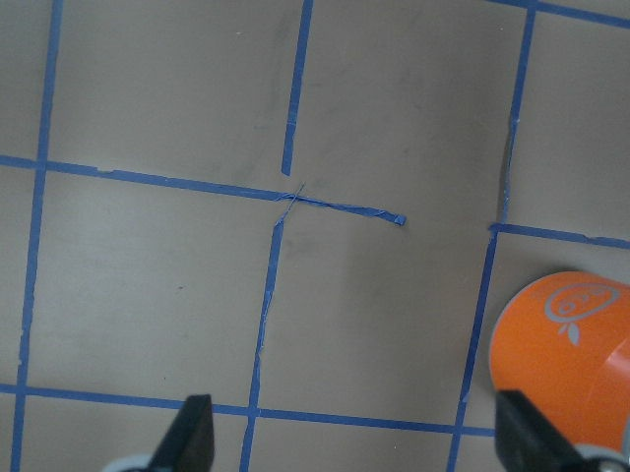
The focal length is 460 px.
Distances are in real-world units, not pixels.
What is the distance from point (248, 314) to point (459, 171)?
0.900ft

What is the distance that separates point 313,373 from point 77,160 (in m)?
0.332

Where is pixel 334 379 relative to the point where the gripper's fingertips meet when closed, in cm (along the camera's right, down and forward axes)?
(0.8, 9.9, 34.6)

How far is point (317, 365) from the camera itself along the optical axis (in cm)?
50.3

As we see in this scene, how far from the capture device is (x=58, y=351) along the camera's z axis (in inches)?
18.84

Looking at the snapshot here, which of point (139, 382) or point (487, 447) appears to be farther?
point (487, 447)

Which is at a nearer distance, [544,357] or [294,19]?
[544,357]

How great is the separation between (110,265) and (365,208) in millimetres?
273

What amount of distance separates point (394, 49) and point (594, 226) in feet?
0.976

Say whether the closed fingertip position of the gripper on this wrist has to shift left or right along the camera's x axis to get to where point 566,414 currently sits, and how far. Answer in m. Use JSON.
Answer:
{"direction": "right", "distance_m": 0.196}

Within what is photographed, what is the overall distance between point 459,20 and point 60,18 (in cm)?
40.1

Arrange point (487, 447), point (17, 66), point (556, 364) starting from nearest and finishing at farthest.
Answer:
point (556, 364) → point (17, 66) → point (487, 447)

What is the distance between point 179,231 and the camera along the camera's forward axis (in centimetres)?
47.6

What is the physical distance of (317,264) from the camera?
19.36 inches

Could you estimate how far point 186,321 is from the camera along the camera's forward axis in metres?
0.487

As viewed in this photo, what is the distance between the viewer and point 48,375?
0.480m

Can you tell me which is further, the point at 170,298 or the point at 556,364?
the point at 170,298

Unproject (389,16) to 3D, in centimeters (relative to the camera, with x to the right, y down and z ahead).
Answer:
(7.5, -22.9, 47.0)

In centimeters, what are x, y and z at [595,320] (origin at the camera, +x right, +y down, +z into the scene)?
(23.8, 7.0, 38.8)

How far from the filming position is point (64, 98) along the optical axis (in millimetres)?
453

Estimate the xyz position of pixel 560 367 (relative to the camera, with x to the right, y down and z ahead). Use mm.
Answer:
(210, 112, 392)

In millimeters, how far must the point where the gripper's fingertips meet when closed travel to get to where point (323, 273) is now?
334

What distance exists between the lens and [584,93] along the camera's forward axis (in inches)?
19.51

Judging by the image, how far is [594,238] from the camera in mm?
514

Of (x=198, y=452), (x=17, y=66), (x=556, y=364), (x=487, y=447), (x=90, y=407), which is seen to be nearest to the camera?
(x=198, y=452)

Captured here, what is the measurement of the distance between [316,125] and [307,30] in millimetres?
95

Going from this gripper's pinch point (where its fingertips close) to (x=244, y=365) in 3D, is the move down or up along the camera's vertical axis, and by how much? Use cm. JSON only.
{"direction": "down", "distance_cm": 8.1}
